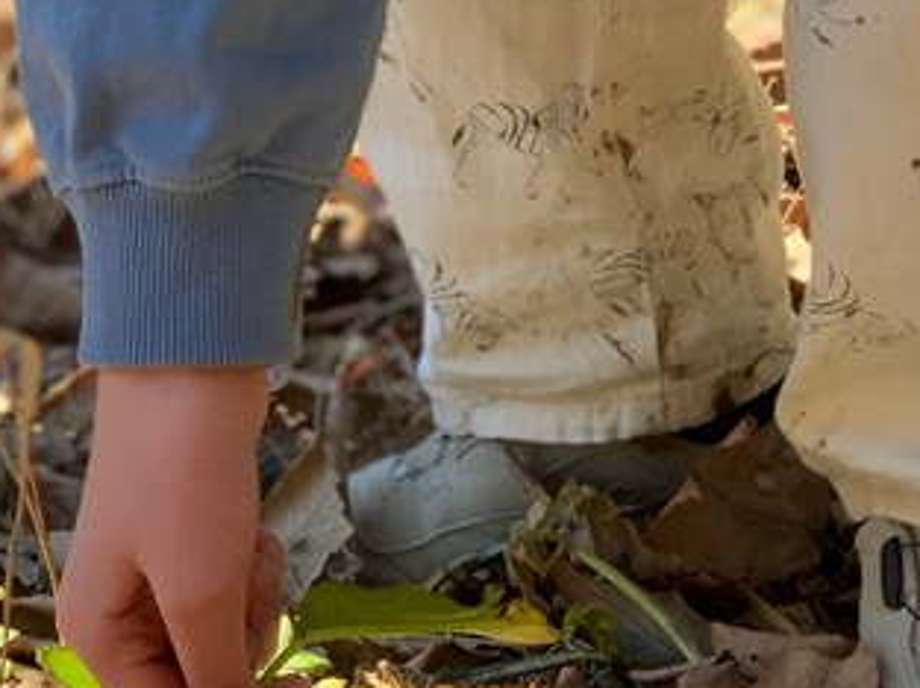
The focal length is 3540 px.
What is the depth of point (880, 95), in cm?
96.6
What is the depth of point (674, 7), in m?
1.117
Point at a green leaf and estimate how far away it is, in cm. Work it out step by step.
Pixel: (412, 615)
Endpoints: (301, 610), (556, 630)
Apparent size = √((556 − 301)² + (630 − 610)²) = 256 px
Actual size ≈ 7.6 cm
Depth = focal length × actual size / apparent size = 3540 × 7.6 / 256 = 105.1 cm
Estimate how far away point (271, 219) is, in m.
0.879
